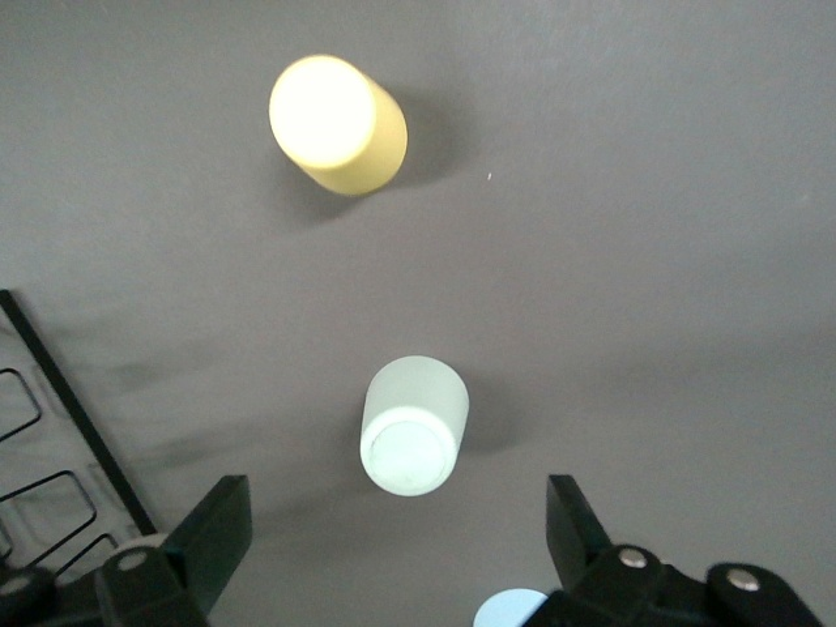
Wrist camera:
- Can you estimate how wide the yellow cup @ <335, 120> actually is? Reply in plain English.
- About 2.3 inches.
